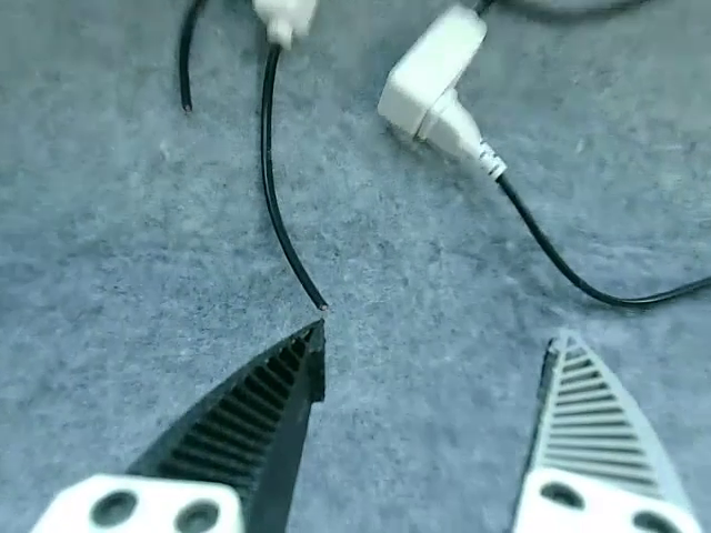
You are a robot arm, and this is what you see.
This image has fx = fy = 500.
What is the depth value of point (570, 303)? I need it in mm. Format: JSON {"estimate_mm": 204}
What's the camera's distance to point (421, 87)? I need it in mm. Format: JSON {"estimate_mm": 191}
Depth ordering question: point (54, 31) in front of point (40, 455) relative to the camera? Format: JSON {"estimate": false}
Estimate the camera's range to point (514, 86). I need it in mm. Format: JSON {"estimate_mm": 227}
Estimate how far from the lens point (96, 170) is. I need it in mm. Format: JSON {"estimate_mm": 199}
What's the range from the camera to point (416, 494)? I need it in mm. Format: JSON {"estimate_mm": 181}
